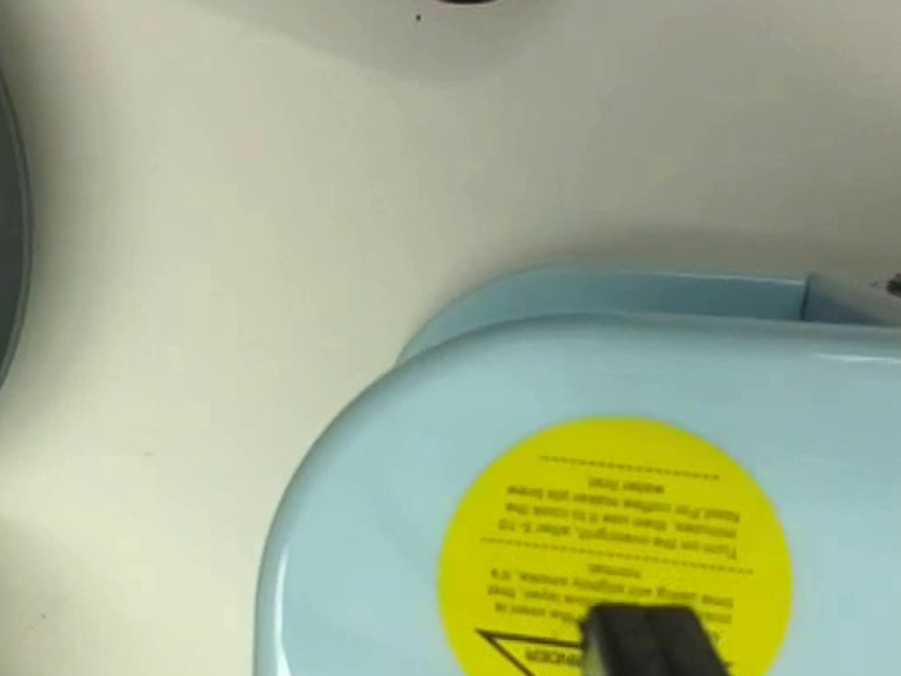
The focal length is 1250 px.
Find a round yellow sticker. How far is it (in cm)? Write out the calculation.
Location: (616, 512)
Endpoints: (440, 588), (784, 537)
Size in pixels = √((784 - 440)² + (588 - 537)²) = 348 px
Physical size ≈ 6.4 cm
Distance from the camera = focal length · physical size / size in pixels = 1250 · 6.4 / 348 = 23.0 cm
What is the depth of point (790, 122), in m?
0.405
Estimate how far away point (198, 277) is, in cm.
44.2
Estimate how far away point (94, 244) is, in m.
0.444
